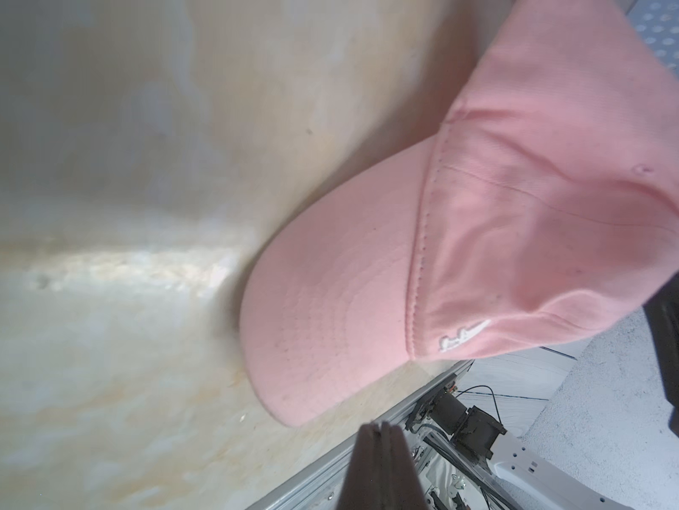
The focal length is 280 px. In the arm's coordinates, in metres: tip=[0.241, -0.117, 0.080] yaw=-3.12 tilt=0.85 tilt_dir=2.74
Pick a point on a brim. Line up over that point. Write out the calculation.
Brim: at (324, 314)
Going straight down, the gripper lands at: (289, 340)
Error right in the picture ≈ 0.015 m
Error up in the picture ≈ 0.006 m
Picture right, in the arm's axes = (cos(yaw), sin(yaw)) = (cos(-3.12), sin(-3.12)) = (-1.000, -0.022)
Picture up, in the arm's axes = (-sin(yaw), cos(yaw)) = (0.022, -1.000)
Move = error right * picture right + error up * picture up = 0.015 * (-1.000, -0.022) + 0.006 * (0.022, -1.000) = (-0.015, -0.006) m
Goal = tip + move = (0.241, -0.117) + (-0.015, -0.006) = (0.226, -0.123) m
Length of the move = sqrt((-0.015)^2 + (-0.006)^2) = 0.016 m
Already lined up (within 0.02 m)? 0.016 < 0.02, so yes
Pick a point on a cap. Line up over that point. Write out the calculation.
Cap: at (504, 238)
Going straight down, the gripper lands at: (289, 340)
Error right in the picture ≈ 0.085 m
Error up in the picture ≈ 0.025 m
Picture right, in the arm's axes = (cos(yaw), sin(yaw)) = (cos(-3.12), sin(-3.12)) = (-1.000, -0.022)
Picture up, in the arm's axes = (-sin(yaw), cos(yaw)) = (0.022, -1.000)
Move = error right * picture right + error up * picture up = 0.085 * (-1.000, -0.022) + 0.025 * (0.022, -1.000) = (-0.084, -0.027) m
Goal = tip + move = (0.241, -0.117) + (-0.084, -0.027) = (0.157, -0.144) m
Length of the move = sqrt((-0.084)^2 + (-0.027)^2) = 0.088 m
Already lined up (within 0.02 m)? 0.088 >= 0.02, so no
